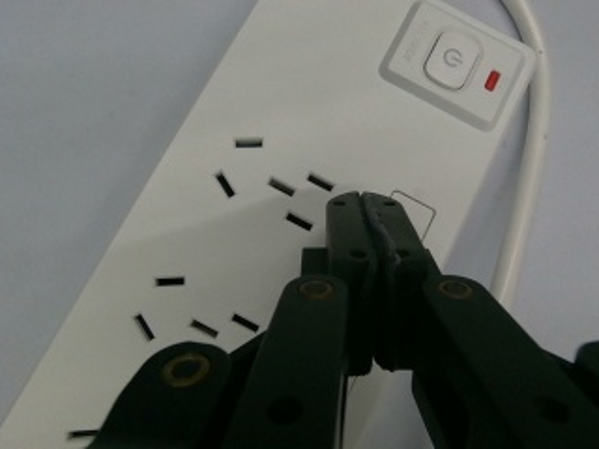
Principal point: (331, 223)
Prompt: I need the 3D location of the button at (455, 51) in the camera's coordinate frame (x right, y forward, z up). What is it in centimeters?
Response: (3.7, 12.1, 5.2)

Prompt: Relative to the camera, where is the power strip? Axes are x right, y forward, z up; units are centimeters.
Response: (0.9, 11.9, 3.8)

